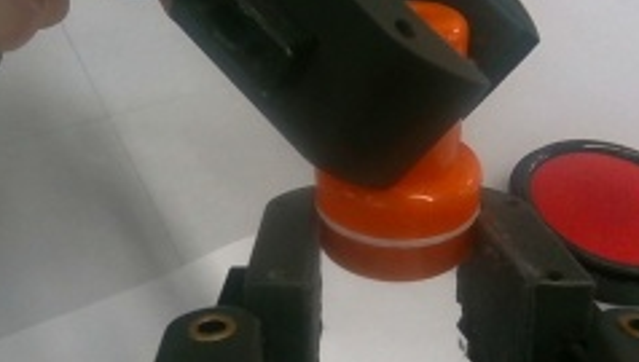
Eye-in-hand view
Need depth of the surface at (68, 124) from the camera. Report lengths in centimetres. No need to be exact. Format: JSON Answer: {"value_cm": 24}
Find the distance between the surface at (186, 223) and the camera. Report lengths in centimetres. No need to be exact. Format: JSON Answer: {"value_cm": 20}
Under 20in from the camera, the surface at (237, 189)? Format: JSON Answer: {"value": true}
